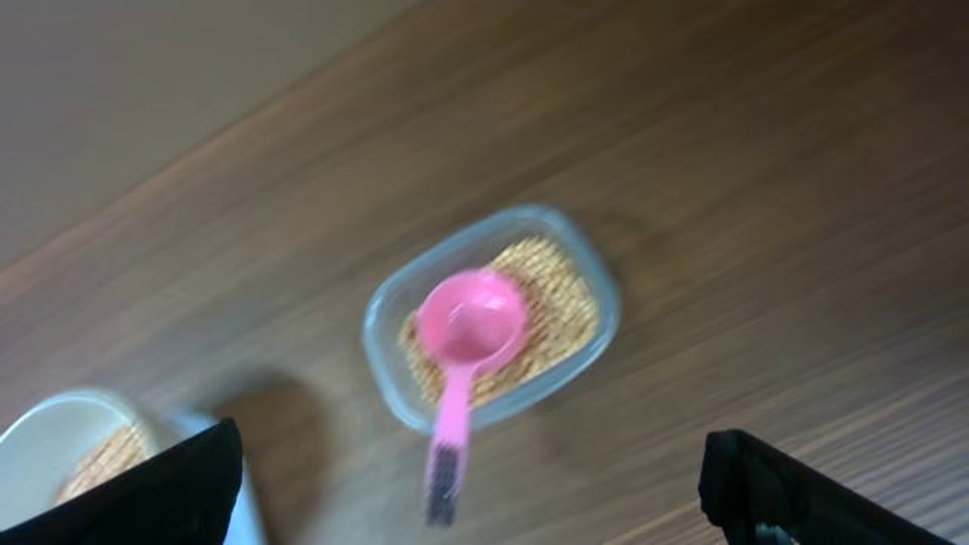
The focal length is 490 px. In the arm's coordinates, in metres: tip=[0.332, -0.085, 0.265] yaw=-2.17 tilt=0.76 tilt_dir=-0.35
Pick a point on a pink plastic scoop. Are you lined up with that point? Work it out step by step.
Pink plastic scoop: at (473, 312)
Where the gripper would land, going straight down: (567, 435)
Offset right in the picture ≈ -0.062 m
Offset up in the picture ≈ 0.085 m
Picture right, in the arm's axes = (cos(yaw), sin(yaw)) = (cos(-2.17), sin(-2.17)) = (-0.564, -0.826)
Picture up, in the arm's axes = (-sin(yaw), cos(yaw)) = (0.826, -0.564)
Move = offset right * picture right + offset up * picture up = -0.062 * (-0.564, -0.826) + 0.085 * (0.826, -0.564) = (0.105, 0.003) m
Target = tip + move = (0.332, -0.085) + (0.105, 0.003) = (0.437, -0.082) m
Length of the move = sqrt(0.105^2 + 0.003^2) = 0.105 m
Lined up (within 0.02 m)? 0.105 >= 0.02, so no
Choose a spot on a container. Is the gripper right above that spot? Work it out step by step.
Container: at (470, 250)
Where the gripper would land, going straight down: (567, 435)
Offset right in the picture ≈ -0.058 m
Offset up in the picture ≈ 0.122 m
Picture right, in the arm's axes = (cos(yaw), sin(yaw)) = (cos(-2.17), sin(-2.17)) = (-0.564, -0.826)
Picture up, in the arm's axes = (-sin(yaw), cos(yaw)) = (0.826, -0.564)
Move = offset right * picture right + offset up * picture up = -0.058 * (-0.564, -0.826) + 0.122 * (0.826, -0.564) = (0.133, -0.021) m
Target = tip + move = (0.332, -0.085) + (0.133, -0.021) = (0.465, -0.106) m
Length of the move = sqrt(0.133^2 + (-0.021)^2) = 0.135 m
Lined up (within 0.02 m)? 0.135 >= 0.02, so no
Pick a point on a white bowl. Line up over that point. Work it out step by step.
White bowl: at (76, 418)
Where the gripper would land, going straight down: (567, 435)
Offset right in the picture ≈ -0.356 m
Offset up in the picture ≈ 0.007 m
Picture right, in the arm's axes = (cos(yaw), sin(yaw)) = (cos(-2.17), sin(-2.17)) = (-0.564, -0.826)
Picture up, in the arm's axes = (-sin(yaw), cos(yaw)) = (0.826, -0.564)
Move = offset right * picture right + offset up * picture up = -0.356 * (-0.564, -0.826) + 0.007 * (0.826, -0.564) = (0.207, 0.290) m
Target = tip + move = (0.332, -0.085) + (0.207, 0.290) = (0.539, 0.205) m
Length of the move = sqrt(0.207^2 + 0.290^2) = 0.356 m
Already lined up (within 0.02 m)? 0.356 >= 0.02, so no
